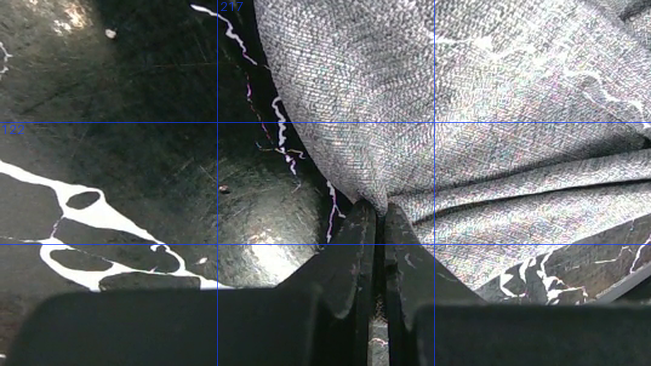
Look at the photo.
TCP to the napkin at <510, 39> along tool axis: 27 mm.
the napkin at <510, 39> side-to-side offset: Right by 35 mm.
